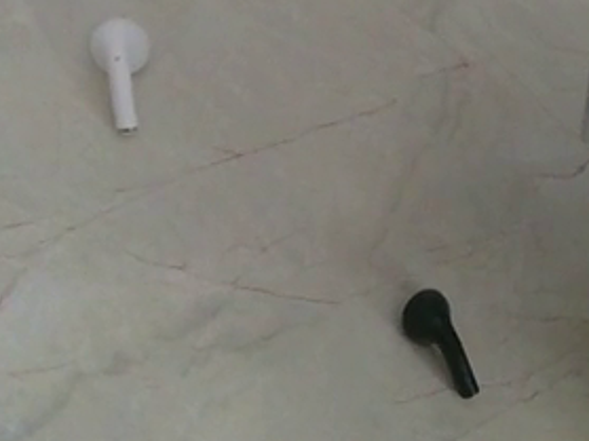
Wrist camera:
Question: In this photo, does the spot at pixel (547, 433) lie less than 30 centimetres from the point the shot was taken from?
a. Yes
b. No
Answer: a. Yes

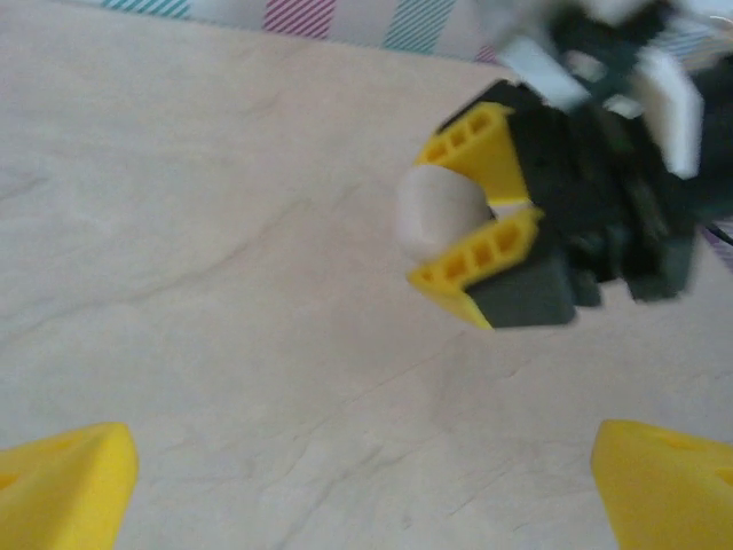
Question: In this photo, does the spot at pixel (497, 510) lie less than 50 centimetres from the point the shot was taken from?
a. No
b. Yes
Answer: b. Yes

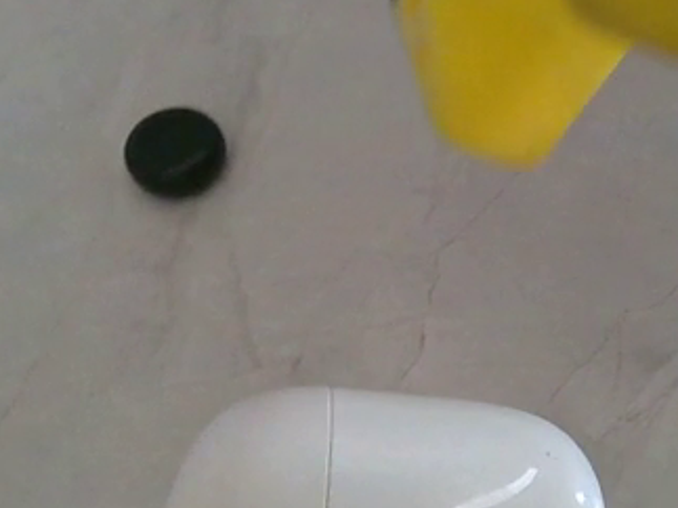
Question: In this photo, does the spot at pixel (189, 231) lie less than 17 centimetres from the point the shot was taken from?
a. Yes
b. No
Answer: b. No

